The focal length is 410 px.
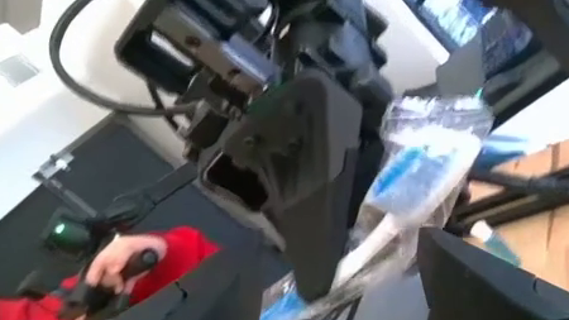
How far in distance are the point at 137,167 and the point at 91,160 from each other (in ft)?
0.748

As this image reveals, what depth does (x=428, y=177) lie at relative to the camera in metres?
0.116

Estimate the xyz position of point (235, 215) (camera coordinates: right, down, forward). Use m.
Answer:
(-0.287, 0.335, 2.471)

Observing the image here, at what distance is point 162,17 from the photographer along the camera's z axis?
0.150m

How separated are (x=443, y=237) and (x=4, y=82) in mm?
3735

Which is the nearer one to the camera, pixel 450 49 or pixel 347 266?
pixel 347 266

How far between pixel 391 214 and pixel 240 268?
5.9cm

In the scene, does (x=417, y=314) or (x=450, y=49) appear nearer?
(x=417, y=314)

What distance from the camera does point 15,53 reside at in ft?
10.772

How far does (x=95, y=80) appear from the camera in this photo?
3.516 metres

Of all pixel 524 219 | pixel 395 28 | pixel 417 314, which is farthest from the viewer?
pixel 395 28

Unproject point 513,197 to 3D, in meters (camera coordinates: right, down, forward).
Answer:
(0.421, 0.070, 0.720)

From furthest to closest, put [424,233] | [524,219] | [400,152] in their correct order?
1. [524,219]
2. [400,152]
3. [424,233]

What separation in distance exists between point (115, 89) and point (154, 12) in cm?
369.7

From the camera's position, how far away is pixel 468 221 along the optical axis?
772 mm

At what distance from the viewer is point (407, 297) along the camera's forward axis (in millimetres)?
2177

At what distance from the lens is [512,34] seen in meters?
1.048

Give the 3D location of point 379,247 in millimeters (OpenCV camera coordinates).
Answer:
(30, 28, 128)

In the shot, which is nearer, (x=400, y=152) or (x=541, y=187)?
(x=400, y=152)

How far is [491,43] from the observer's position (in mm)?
1137

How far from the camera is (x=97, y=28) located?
3.272 m

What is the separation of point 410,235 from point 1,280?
1.978 meters

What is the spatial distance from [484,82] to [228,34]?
1.017m
